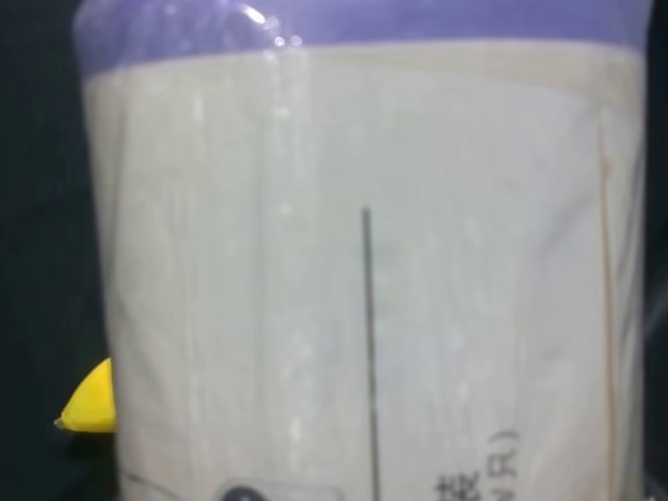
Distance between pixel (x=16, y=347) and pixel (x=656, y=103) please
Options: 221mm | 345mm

345mm

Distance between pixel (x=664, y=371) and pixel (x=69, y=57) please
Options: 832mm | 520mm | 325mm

325mm

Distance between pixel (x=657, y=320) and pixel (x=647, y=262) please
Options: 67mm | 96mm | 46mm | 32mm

32mm

